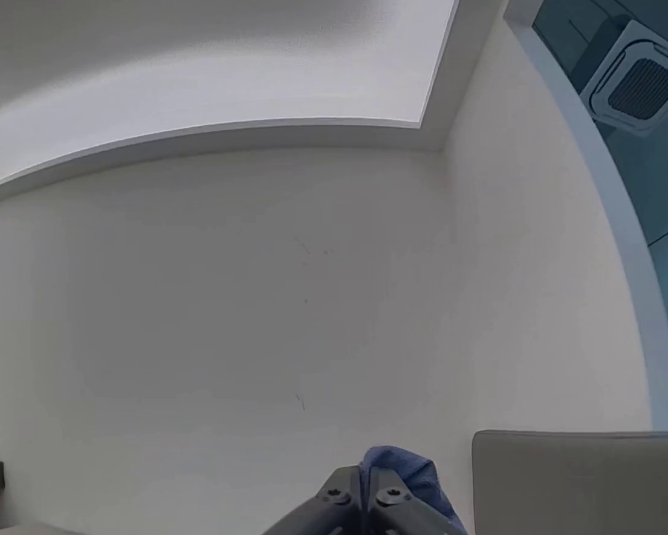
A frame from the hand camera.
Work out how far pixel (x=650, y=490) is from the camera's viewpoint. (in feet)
1.0

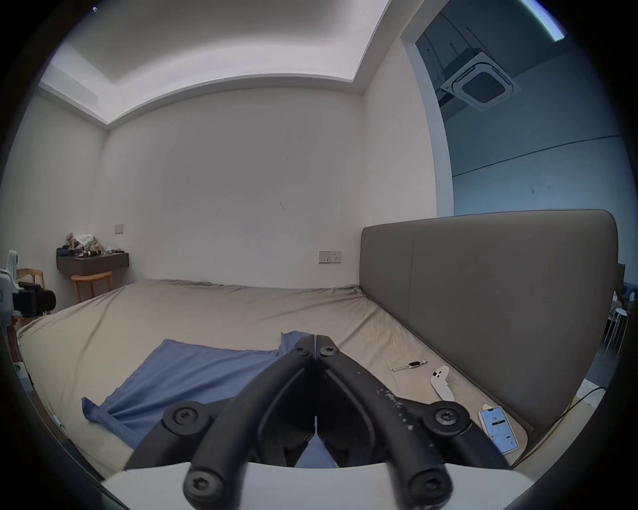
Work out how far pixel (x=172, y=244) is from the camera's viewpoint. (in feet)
4.3

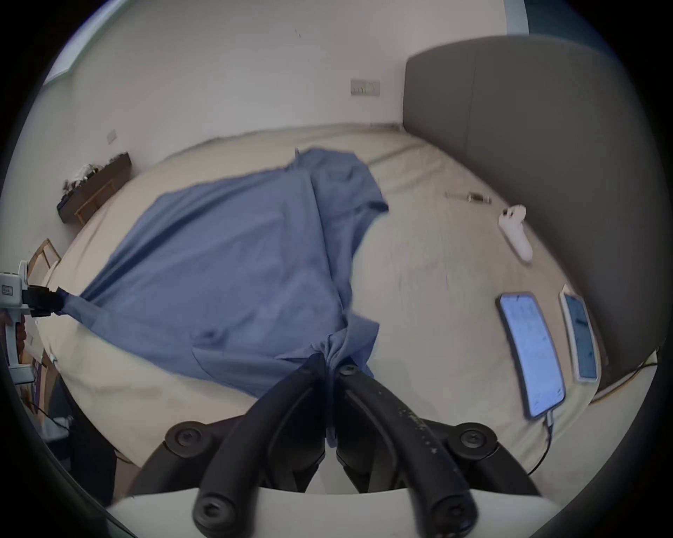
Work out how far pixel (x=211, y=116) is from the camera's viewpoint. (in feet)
3.0

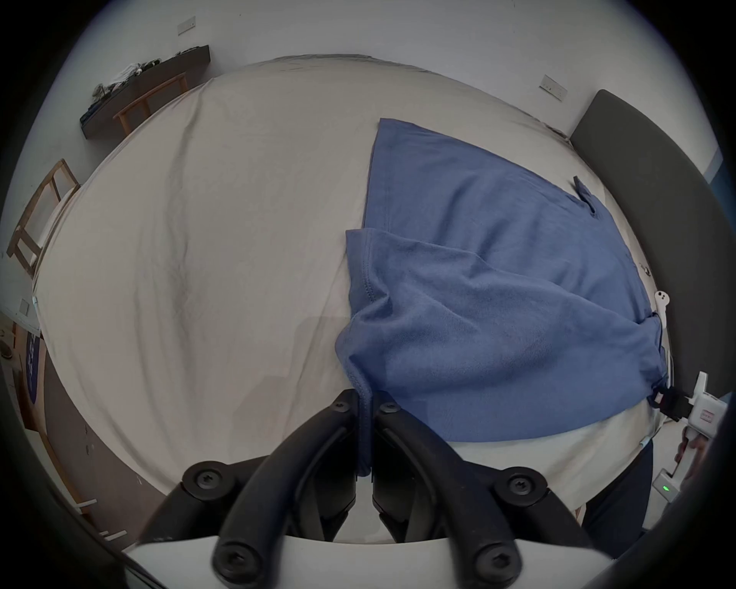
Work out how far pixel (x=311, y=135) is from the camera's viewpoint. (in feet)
0.8

